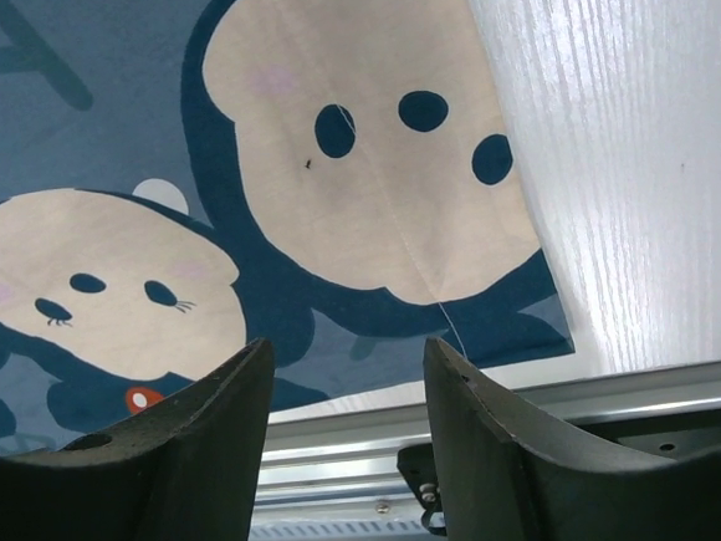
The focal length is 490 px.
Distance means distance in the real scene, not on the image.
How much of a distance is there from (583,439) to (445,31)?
12.0cm

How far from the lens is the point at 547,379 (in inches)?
9.74

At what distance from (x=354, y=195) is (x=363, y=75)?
4.5 cm

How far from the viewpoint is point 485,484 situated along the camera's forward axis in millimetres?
80

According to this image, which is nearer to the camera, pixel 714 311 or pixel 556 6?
pixel 556 6

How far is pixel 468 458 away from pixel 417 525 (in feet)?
1.031

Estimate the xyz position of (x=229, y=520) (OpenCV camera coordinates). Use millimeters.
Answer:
(-26, 49, 94)

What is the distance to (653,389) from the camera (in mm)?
244

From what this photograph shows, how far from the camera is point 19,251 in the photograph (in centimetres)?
22.0

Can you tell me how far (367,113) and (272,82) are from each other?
33 mm

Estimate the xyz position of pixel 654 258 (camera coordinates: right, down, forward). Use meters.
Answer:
(0.117, -0.005, 0.192)

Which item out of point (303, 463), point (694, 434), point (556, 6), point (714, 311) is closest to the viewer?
point (556, 6)

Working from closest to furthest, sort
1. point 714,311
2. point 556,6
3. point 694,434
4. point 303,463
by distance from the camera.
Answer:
point 556,6 → point 714,311 → point 694,434 → point 303,463

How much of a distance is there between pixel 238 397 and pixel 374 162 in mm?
103

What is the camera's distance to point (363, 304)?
22.0 centimetres

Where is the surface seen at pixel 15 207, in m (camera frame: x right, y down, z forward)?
(-0.146, -0.027, 0.204)

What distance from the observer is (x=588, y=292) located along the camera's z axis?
8.16 inches

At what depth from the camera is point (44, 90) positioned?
170 mm

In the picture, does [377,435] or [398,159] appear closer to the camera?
[398,159]

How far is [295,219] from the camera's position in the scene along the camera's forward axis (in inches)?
7.67

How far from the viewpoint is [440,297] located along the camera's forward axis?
0.214m

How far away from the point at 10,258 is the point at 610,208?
0.259 m

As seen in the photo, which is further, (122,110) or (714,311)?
(714,311)
